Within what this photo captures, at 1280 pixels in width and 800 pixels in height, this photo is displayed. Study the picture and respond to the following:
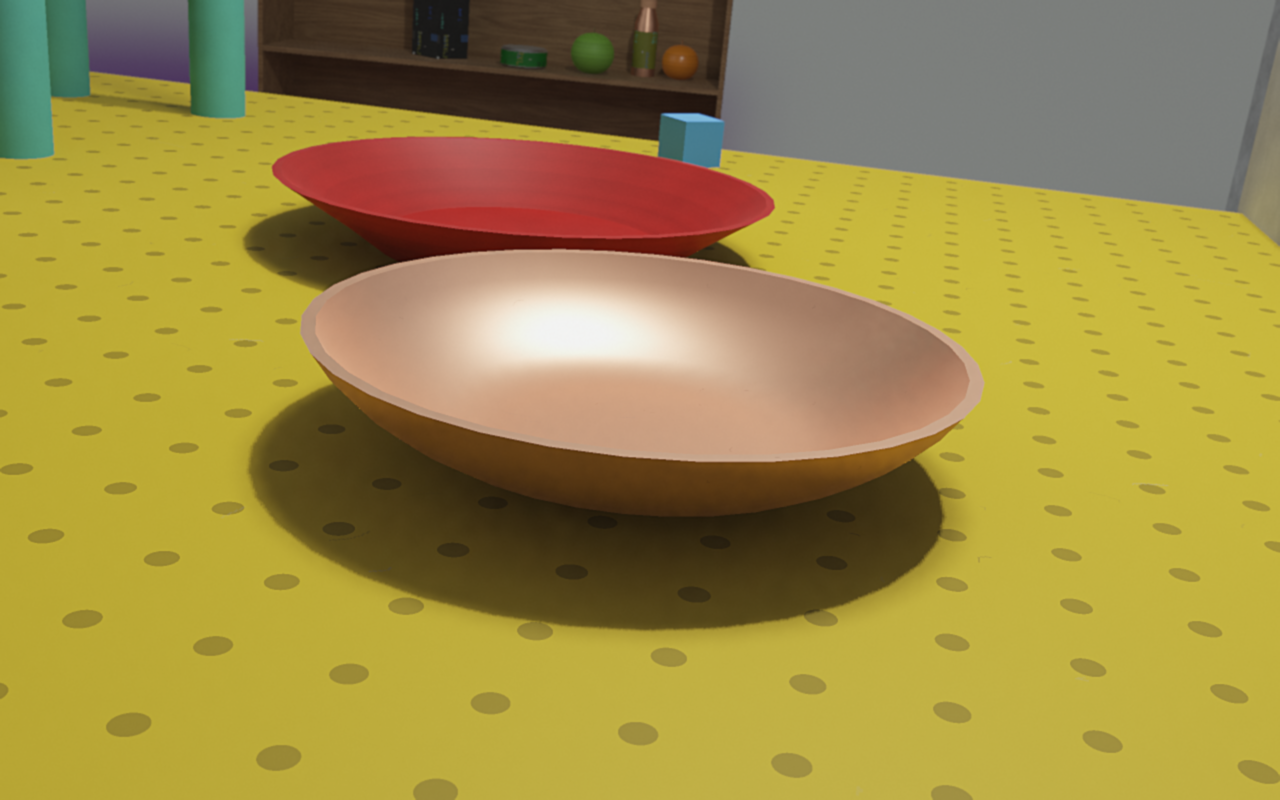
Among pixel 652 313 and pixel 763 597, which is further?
pixel 652 313

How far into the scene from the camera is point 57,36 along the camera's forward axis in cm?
68.6

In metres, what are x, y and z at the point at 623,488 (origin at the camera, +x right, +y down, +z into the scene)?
(-0.003, 0.015, 0.229)

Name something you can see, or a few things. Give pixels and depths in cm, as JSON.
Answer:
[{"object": "plate", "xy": [518, 196], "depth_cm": 52.0}]

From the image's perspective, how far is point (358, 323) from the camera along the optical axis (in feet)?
0.982

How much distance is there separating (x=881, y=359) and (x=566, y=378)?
0.078 metres

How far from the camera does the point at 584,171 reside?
532mm

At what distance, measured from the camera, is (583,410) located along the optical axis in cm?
30.8

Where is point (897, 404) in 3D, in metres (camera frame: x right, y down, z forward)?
(0.059, 0.001, 0.299)

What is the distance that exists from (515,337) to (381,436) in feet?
0.182

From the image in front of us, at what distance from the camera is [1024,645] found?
22.9 cm

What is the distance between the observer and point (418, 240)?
0.400 m

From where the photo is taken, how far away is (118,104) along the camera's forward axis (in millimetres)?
691

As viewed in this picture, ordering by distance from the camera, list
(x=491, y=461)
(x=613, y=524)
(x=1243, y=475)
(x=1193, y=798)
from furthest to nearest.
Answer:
(x=1243, y=475) > (x=613, y=524) > (x=491, y=461) > (x=1193, y=798)

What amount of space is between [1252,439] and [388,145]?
32.8 cm

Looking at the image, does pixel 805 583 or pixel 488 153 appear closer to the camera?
pixel 805 583

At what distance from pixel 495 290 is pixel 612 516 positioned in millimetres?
98

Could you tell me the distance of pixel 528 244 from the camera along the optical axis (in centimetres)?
38.8
